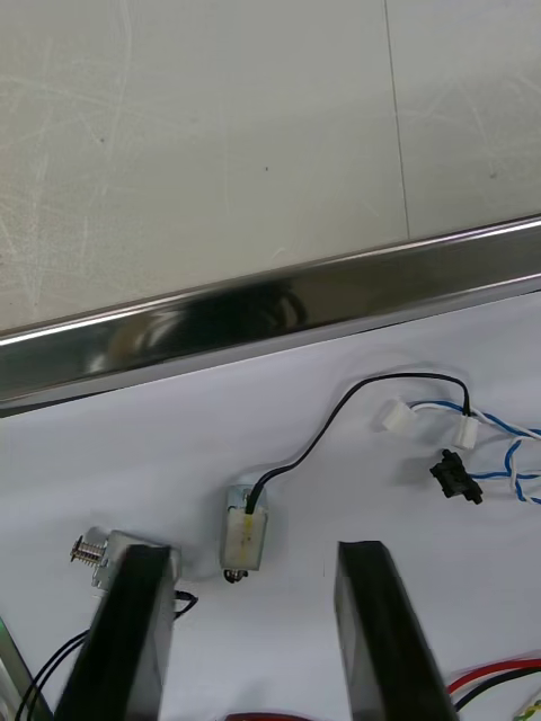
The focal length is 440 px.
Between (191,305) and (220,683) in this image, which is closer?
(191,305)

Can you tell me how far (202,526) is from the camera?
0.126 m

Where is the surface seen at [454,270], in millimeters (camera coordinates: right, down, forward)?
(35, -14, 80)

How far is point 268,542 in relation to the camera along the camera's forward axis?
12.9 centimetres

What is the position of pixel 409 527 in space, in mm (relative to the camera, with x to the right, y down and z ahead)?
(45, 53, 132)

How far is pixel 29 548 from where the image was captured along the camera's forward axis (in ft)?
0.403

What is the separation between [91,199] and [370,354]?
7.7 cm

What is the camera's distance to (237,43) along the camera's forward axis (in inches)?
3.70

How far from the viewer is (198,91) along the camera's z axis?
3.78 inches

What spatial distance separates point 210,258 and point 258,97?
0.122ft

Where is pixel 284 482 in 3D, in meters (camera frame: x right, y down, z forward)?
(0.007, 0.037, 0.124)

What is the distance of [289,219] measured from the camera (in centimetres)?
10.5

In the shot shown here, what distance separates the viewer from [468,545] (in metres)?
0.136

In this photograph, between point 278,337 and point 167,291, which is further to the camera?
point 167,291

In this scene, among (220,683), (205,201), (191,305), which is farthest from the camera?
(220,683)

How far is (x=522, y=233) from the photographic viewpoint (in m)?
0.079

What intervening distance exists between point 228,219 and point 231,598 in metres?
0.111

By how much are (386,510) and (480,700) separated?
0.306ft

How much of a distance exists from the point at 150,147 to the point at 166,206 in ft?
0.043

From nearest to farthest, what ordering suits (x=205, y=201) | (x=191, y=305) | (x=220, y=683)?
(x=191, y=305)
(x=205, y=201)
(x=220, y=683)

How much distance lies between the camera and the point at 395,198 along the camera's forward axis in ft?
0.349

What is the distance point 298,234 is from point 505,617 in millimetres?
144

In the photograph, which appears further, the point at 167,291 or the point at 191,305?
the point at 167,291
